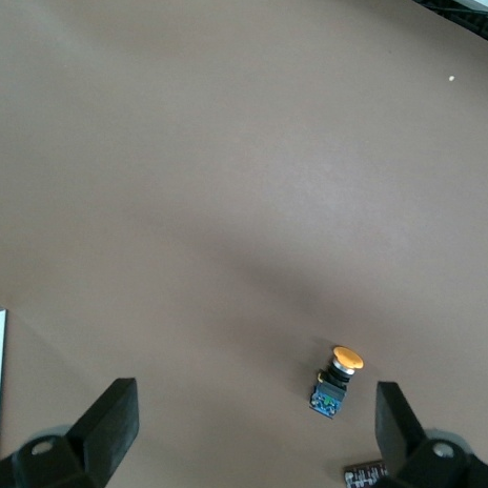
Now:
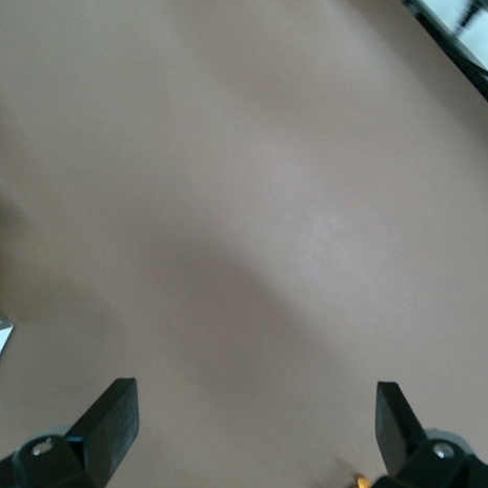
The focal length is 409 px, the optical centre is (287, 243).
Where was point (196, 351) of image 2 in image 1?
[160, 283]
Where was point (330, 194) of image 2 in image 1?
[226, 104]
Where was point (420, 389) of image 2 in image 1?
[366, 252]
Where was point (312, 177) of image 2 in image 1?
[206, 95]
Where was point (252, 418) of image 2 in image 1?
[227, 325]
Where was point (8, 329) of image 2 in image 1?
[1, 314]
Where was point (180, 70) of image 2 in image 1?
[62, 45]
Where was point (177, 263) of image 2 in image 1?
[118, 213]
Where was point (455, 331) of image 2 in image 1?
[382, 188]
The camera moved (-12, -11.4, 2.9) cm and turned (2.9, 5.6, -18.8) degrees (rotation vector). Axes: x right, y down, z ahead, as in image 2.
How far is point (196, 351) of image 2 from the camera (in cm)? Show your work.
Match in image 1: (160, 283)
Lens distortion: small
With the camera's turn undone = (160, 283) rotated by (-2.9, -5.6, 18.8) degrees = (105, 254)
Parallax in y = 254 - 351 = -97 px
Pixels from centre = 254 - 243 = 11 px
Depth = (focal length × move down - pixels from centre × move ahead) / parallax = (409 × (-11.4) - 11 × 2.9) / (-97) = (-4662.6 - 31.9) / (-97) = -4694.5 / (-97) = 48.4 cm
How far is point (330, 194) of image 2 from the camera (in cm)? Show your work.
Match in image 1: (226, 104)
Lens distortion: small
With the camera's turn undone = (226, 104) rotated by (-2.9, -5.6, 18.8) degrees = (232, 106)
Parallax in x = 232 - 330 = -98 px
Pixels from centre = 232 - 287 = -55 px
Depth = (focal length × move right - pixels from centre × move ahead) / parallax = (409 × (-12) - (-55) × 2.9) / (-98) = (-4908 - (-159.5)) / (-98) = -4748.5 / (-98) = 48.5 cm
